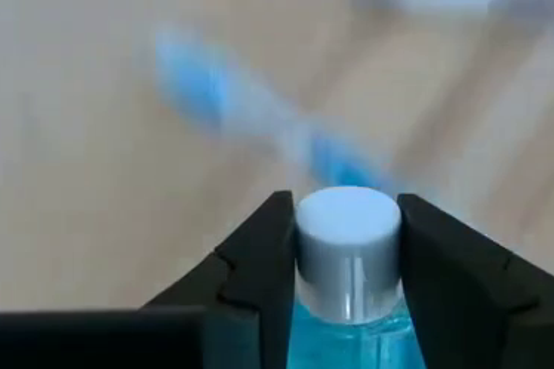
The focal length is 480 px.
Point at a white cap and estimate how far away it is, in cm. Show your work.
Position in the image: (348, 215)
Endpoints: (348, 187), (348, 323)
Apparent size = 323 - 187 = 136 px
Physical size ≈ 2.7 cm
Distance from the camera = focal length * physical size / apparent size = 480 * 2.7 / 136 = 9.5 cm
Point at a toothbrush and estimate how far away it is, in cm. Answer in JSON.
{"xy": [214, 91], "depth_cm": 17.4}
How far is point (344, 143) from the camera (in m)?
0.189
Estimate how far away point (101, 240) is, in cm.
16.2
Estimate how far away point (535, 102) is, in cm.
22.0
